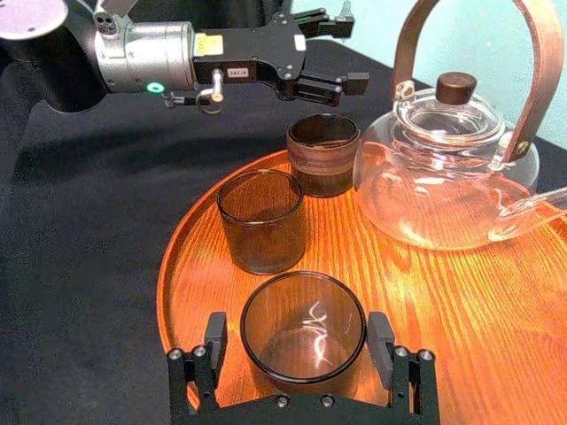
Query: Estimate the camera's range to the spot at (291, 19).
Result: 0.316 m
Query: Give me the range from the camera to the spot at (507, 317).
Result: 0.234 m
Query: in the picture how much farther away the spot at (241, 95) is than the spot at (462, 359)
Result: 0.360 m
